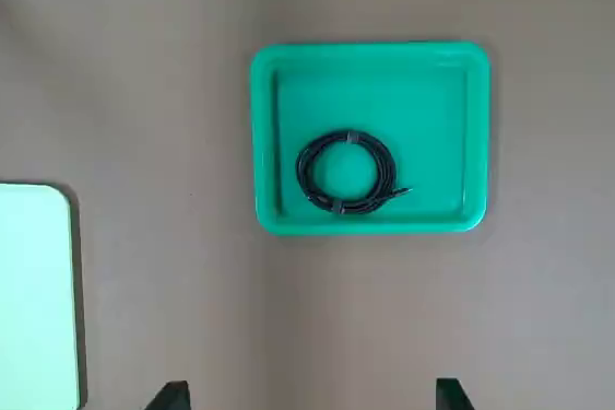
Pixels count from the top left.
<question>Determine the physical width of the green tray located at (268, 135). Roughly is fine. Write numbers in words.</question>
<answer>thirteen inches</answer>
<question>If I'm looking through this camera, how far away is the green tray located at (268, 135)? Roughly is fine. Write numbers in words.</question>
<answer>twenty-four inches</answer>
